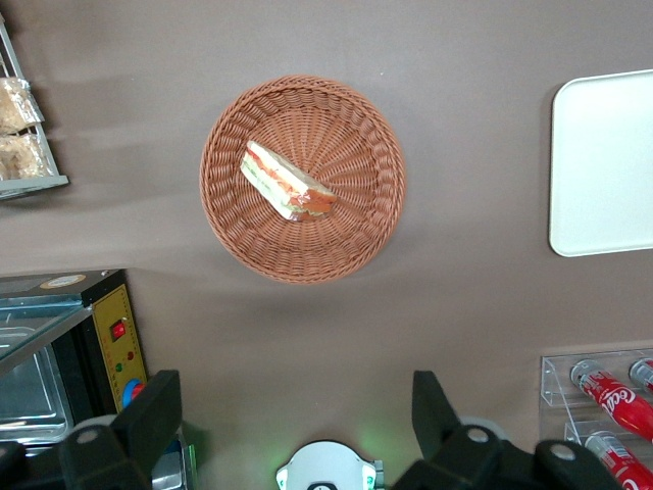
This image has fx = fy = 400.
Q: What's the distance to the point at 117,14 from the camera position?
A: 56.0 centimetres.
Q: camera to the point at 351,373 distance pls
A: 69.9 centimetres.
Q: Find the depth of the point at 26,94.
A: 56.0 centimetres.
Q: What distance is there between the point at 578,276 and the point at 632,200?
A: 13.8 centimetres.
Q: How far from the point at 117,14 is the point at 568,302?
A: 82.2 centimetres.
